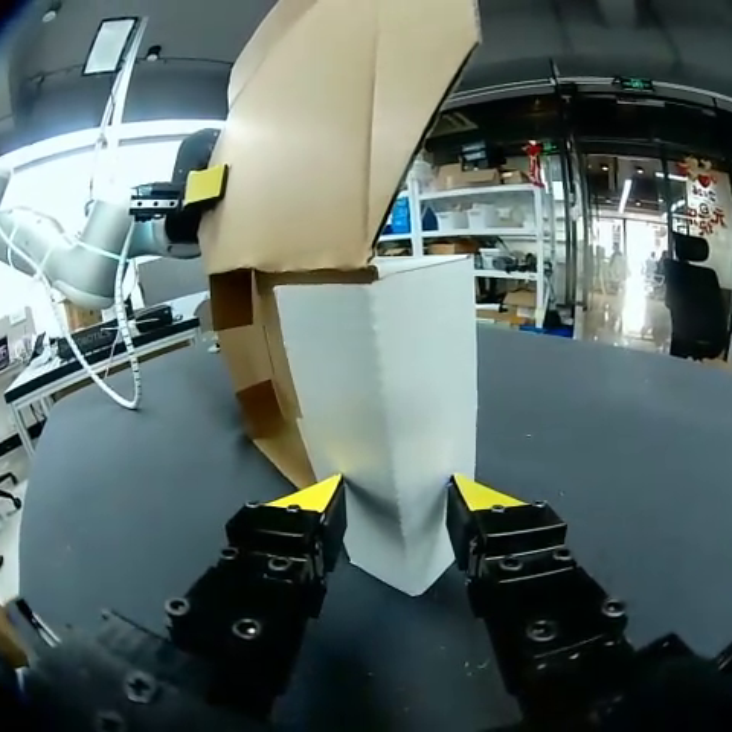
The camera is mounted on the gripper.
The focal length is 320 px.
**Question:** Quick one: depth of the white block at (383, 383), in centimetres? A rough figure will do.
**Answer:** 8 cm

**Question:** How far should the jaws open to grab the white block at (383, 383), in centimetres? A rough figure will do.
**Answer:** 6 cm

